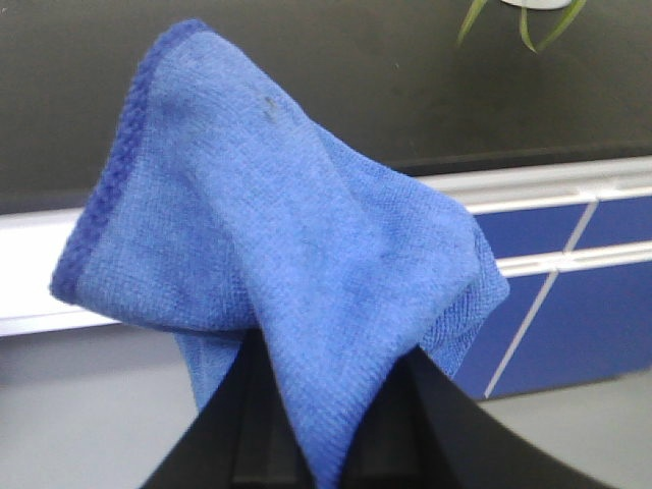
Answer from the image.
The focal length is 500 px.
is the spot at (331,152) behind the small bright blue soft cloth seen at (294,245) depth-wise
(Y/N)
Y
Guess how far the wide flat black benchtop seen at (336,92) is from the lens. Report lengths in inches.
25.8 in
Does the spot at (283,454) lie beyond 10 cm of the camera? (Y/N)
N
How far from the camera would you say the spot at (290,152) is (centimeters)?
11.4 cm
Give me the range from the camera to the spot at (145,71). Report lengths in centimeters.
11.0 cm
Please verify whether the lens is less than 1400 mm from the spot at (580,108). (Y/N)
Y
